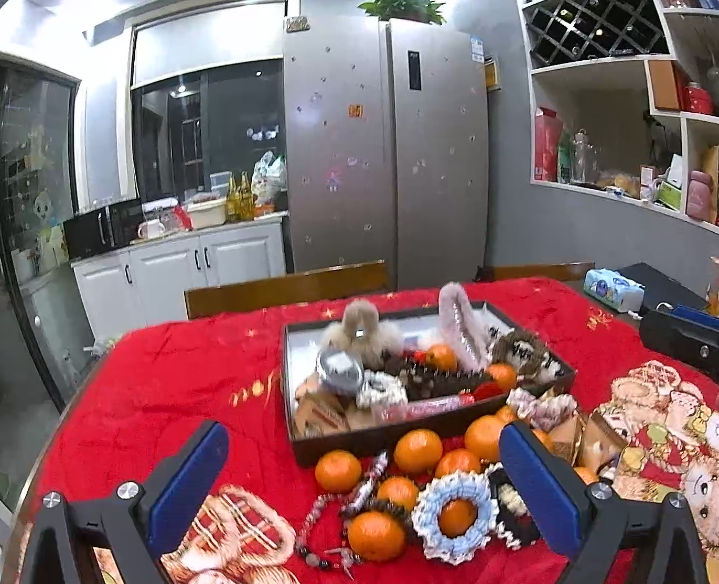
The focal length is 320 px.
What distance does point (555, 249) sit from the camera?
108.8 cm

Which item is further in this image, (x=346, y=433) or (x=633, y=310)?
(x=633, y=310)

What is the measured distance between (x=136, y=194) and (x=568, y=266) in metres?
2.36

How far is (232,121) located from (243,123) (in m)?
0.07

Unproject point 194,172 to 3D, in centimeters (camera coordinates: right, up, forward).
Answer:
(-105.8, 80.3, 178.9)

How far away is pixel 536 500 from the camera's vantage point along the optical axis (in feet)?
0.22

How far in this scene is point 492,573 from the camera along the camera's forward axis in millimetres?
141

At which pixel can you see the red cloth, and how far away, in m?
(174,366), 0.397 m

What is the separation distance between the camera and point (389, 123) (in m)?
1.17

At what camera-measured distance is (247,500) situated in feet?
0.69

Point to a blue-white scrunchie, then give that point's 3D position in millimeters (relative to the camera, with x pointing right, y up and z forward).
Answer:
(452, 513), at (63, -147, 172)

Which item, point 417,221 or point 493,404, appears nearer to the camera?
point 493,404

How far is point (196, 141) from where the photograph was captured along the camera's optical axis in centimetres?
173.2

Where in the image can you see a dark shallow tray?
(293, 382)

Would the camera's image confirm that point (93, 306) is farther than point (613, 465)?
Yes

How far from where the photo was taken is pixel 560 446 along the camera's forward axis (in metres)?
0.22

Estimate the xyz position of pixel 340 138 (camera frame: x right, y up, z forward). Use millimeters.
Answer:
(-74, 606, 1157)

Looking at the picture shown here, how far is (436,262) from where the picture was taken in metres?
1.42

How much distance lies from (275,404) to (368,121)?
116.2 cm

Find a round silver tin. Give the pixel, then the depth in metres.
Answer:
(340,369), 0.308 metres

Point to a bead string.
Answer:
(329,513)

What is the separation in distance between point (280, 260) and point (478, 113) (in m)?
1.23
